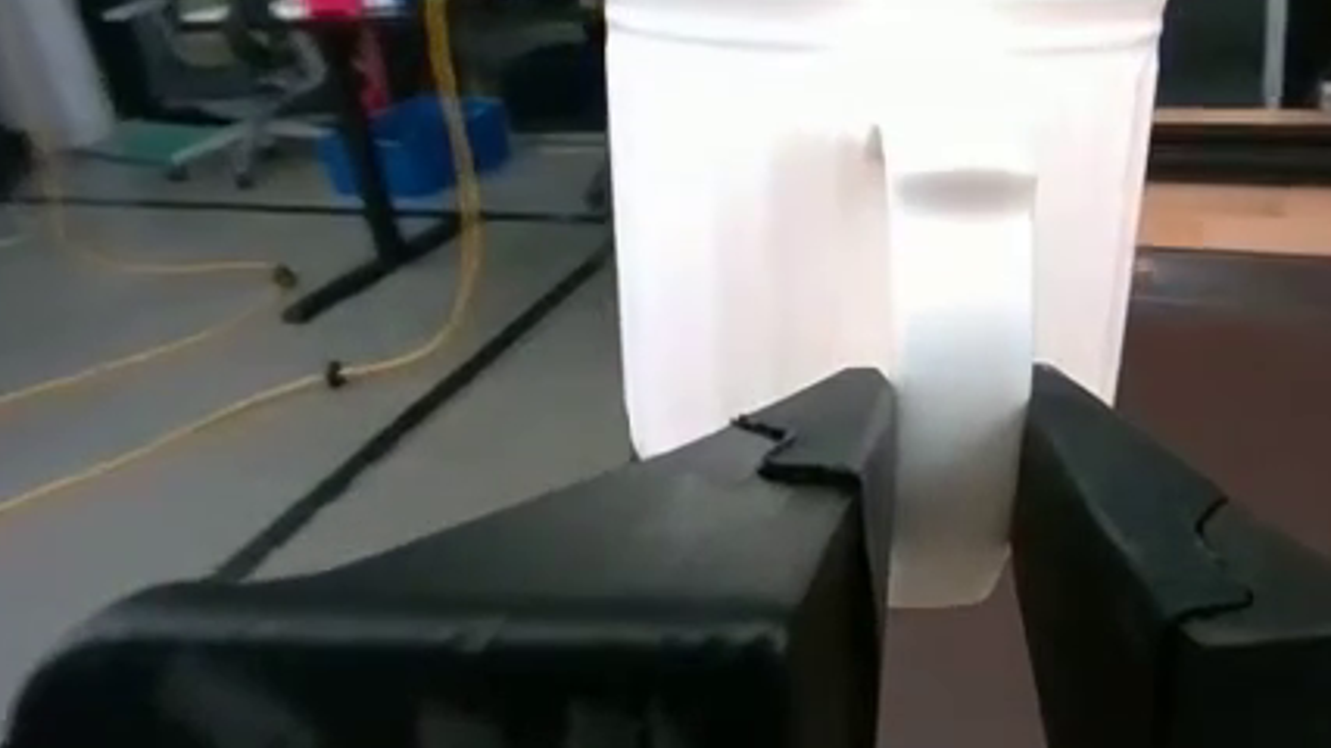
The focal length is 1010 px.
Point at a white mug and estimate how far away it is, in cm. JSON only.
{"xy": [883, 104], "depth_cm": 11.9}
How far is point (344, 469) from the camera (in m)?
2.012
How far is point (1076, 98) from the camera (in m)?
0.131
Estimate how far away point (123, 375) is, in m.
2.488
